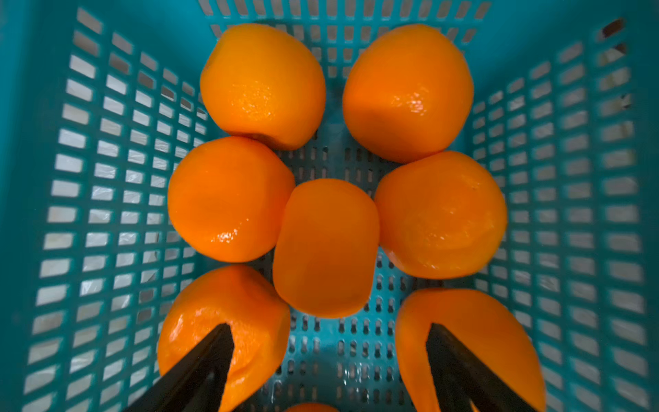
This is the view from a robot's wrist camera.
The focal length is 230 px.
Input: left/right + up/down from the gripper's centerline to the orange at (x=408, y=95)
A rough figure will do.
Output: 4cm right, 8cm up
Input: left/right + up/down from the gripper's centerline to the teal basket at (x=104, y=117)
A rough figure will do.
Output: 11cm left, 7cm up
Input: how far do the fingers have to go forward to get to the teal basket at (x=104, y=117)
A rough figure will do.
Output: approximately 5cm
